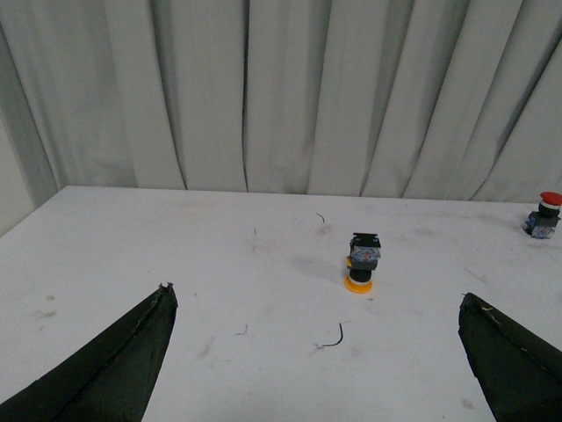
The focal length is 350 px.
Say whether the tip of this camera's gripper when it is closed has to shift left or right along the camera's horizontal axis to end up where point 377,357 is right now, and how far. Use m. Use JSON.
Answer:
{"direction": "right", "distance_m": 0.096}

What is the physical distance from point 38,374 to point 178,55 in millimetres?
460

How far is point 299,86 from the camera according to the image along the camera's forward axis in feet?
1.893

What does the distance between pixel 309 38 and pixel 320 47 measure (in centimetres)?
2.4

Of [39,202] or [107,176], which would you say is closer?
[39,202]

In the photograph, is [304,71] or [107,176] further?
[107,176]

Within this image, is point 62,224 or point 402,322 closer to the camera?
point 402,322

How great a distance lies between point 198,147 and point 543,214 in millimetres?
613

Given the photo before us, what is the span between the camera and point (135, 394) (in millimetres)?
80

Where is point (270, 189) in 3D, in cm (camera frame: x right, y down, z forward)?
(-2.1, -5.3, 70.6)

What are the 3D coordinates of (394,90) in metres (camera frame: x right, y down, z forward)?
(0.184, -0.204, 0.567)

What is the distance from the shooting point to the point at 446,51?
1.806ft

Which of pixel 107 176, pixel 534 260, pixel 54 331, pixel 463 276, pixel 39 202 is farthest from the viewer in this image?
pixel 107 176

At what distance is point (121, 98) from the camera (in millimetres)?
577

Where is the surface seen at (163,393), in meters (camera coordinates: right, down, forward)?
(-0.114, 0.172, 0.337)

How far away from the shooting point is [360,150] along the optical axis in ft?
2.086

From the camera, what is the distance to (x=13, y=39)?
0.527m

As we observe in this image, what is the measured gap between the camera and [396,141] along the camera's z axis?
0.625 meters

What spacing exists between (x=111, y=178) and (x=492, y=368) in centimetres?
73.5

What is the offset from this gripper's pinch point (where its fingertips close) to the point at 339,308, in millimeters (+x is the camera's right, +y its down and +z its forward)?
(65, 96, 344)

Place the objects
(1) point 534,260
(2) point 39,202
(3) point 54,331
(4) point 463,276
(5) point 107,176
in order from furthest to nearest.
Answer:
1. (5) point 107,176
2. (2) point 39,202
3. (1) point 534,260
4. (4) point 463,276
5. (3) point 54,331

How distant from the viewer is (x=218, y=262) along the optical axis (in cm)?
51.7

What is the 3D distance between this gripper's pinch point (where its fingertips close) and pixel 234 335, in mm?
327

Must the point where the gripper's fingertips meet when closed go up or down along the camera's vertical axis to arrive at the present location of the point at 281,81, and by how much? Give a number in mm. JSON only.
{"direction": "up", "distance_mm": 241}

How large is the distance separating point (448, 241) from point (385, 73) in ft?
0.974

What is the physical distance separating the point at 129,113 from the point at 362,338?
510 millimetres

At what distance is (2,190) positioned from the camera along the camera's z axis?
1.780 feet
